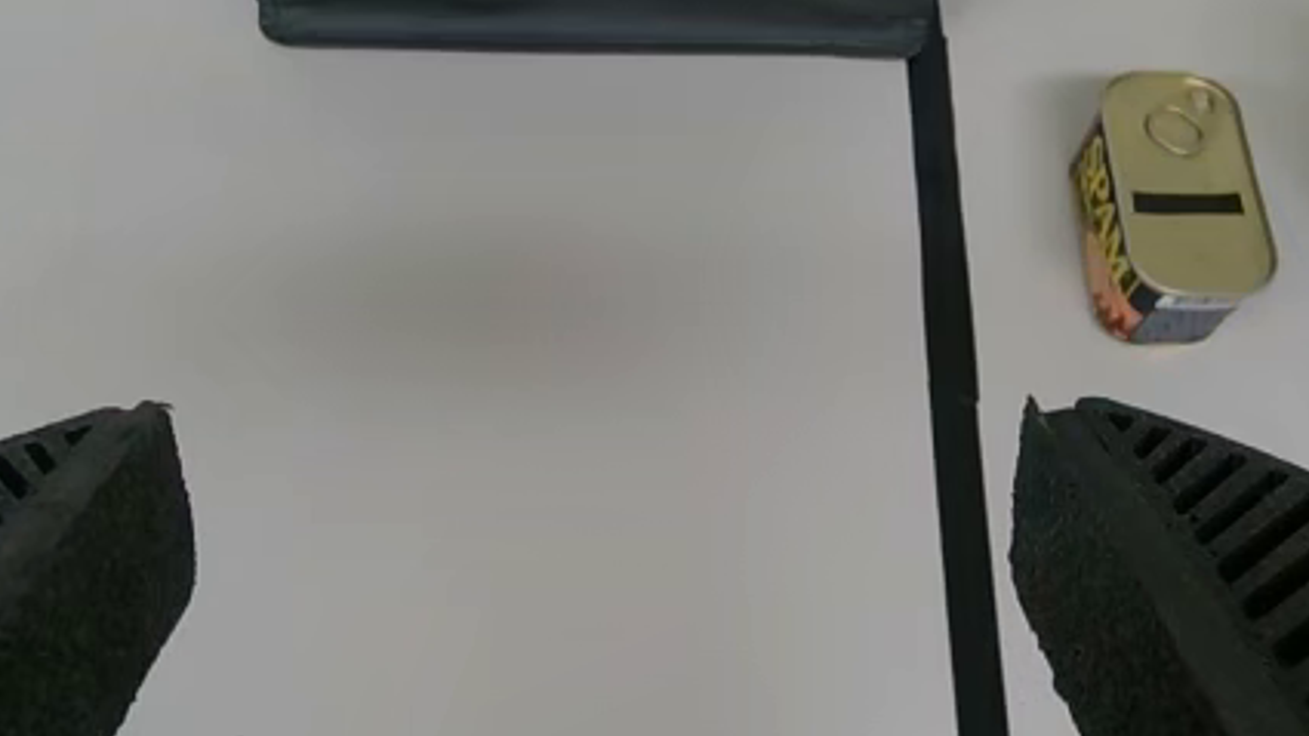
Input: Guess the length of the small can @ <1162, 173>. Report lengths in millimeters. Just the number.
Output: 109
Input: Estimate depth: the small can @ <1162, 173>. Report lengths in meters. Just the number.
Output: 0.466
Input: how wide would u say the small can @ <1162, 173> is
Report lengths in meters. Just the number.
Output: 0.066
